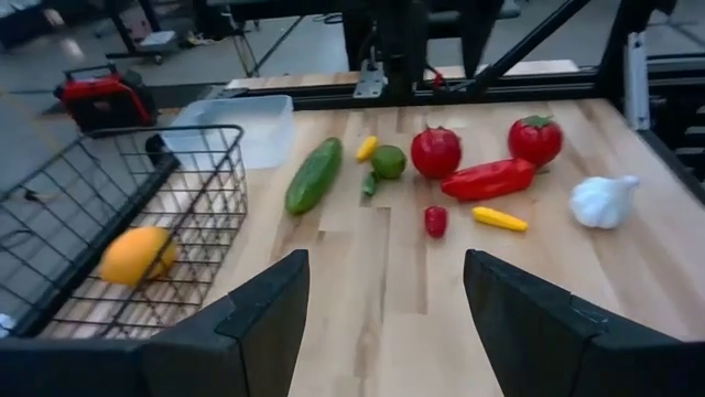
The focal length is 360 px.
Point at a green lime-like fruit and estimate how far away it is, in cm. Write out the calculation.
Pixel: (388, 158)
Endpoints: (371, 162), (405, 162)
Size in pixels = 405 - 371 = 34 px
Physical size ~ 4.7 cm
Distance = focal length * physical size / size in pixels = 360 * 4.7 / 34 = 49.8 cm
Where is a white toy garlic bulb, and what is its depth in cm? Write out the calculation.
Pixel: (600, 197)
Endpoints: (604, 178), (604, 227)
Size in pixels = 227 - 178 = 49 px
Physical size ~ 5.5 cm
Distance = focal length * physical size / size in pixels = 360 * 5.5 / 49 = 40.4 cm
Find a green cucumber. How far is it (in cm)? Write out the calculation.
Pixel: (314, 178)
Endpoints: (301, 167), (330, 187)
Size in pixels = sqrt((330 - 301)**2 + (187 - 167)**2) = 35 px
Physical size ~ 4.8 cm
Distance = focal length * physical size / size in pixels = 360 * 4.8 / 35 = 49.4 cm
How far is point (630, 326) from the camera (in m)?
0.062
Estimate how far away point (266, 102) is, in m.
0.632
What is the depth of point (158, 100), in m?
3.045
